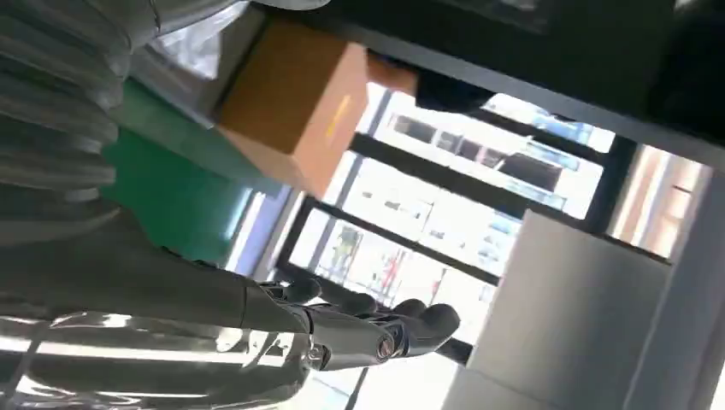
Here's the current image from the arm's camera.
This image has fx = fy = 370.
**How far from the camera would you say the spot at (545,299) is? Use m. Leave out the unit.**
2.12

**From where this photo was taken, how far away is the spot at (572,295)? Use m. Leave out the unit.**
2.11

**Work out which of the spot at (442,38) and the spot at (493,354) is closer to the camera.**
spot at (442,38)

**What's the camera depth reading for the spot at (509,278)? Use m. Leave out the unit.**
2.16

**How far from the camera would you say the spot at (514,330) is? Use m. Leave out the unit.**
2.14

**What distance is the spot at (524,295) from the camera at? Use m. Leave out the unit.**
2.14

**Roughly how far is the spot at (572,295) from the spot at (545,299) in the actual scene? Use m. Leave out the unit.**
0.15

